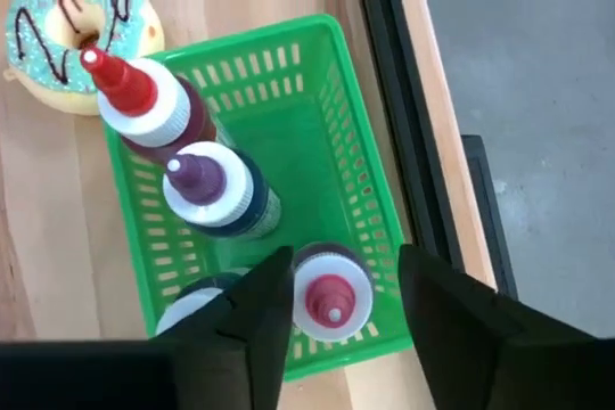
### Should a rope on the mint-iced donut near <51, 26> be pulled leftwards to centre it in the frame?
no

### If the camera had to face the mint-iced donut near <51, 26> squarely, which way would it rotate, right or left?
left

